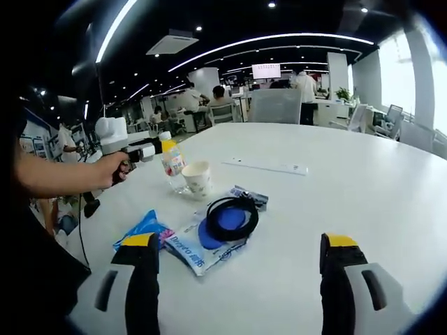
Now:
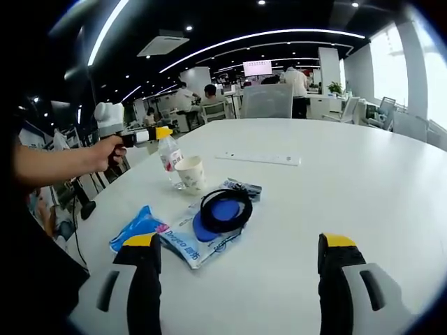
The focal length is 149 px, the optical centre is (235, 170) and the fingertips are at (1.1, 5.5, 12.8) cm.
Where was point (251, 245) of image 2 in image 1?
[256, 254]
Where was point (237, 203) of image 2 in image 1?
[244, 212]
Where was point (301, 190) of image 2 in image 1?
[307, 200]
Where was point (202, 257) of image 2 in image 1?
[206, 264]
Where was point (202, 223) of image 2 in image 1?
[208, 231]
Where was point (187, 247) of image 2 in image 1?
[192, 254]
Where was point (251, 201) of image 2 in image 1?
[257, 210]
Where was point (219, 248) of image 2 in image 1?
[224, 257]
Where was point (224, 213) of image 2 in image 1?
[230, 221]
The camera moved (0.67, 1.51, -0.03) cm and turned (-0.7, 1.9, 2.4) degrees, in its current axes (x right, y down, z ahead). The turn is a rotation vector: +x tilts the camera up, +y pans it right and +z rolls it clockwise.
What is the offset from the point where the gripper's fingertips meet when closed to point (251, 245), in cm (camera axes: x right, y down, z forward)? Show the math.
In image 1: (256, 254)
Lens distortion: too large to triangulate
Depth ≈ 23.0 cm
Right of the camera ≈ 2.7 cm
Down from the camera ≈ 12.7 cm
Offset = (right, down, depth) - fingertips = (2.7, 12.7, 23.0) - (1.1, 5.5, 12.8) = (1.6, 7.2, 10.2) cm
Is that point where the fingertips would close? no
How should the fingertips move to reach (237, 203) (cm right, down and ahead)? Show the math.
In image 1: (244, 212)
Lens distortion: small
With the camera's turn undone = (244, 212) rotated by (0.7, -1.9, -2.4) degrees = (241, 210)
Parallax in y = 210 - 203 = 7 px, too small to triangulate
Depth ≈ 30.7 cm
Right of the camera = (x - centre x) * depth / focal length = (237 - 235) * 30.7 / 149 = 0.4 cm
Down from the camera = (y - centre y) * depth / focal length = (203 - 170) * 30.7 / 149 = 6.8 cm
Offset = (right, down, depth) - fingertips = (0.4, 6.8, 30.7) - (1.1, 5.5, 12.8) = (-0.7, 1.3, 17.9) cm
Is that point where the fingertips would close? no
